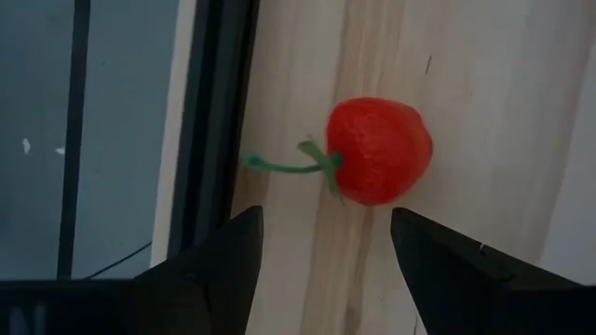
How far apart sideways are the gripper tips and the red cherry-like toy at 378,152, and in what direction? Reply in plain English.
Measured left/right from the fingertips, the red cherry-like toy at 378,152 sits 1.6 centimeters to the right.
